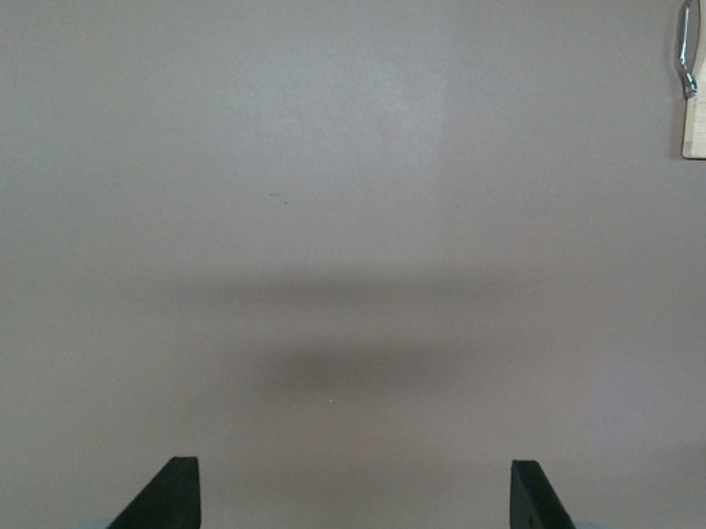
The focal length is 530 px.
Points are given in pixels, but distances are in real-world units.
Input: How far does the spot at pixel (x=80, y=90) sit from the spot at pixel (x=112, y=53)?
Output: It's about 1.8 inches.
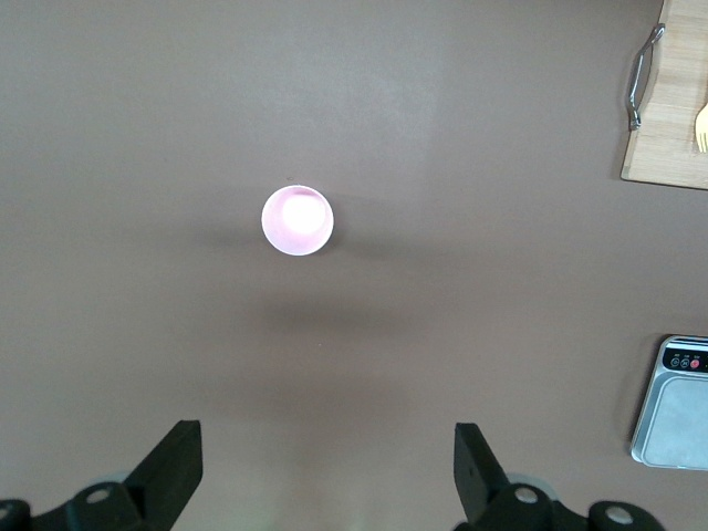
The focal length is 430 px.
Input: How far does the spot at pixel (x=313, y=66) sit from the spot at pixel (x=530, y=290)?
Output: It's about 15.6 inches.
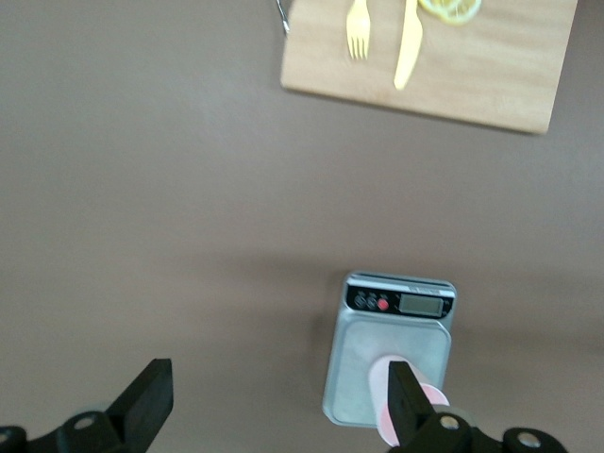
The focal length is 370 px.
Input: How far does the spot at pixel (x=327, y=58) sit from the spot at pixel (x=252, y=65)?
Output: It's about 3.3 inches.
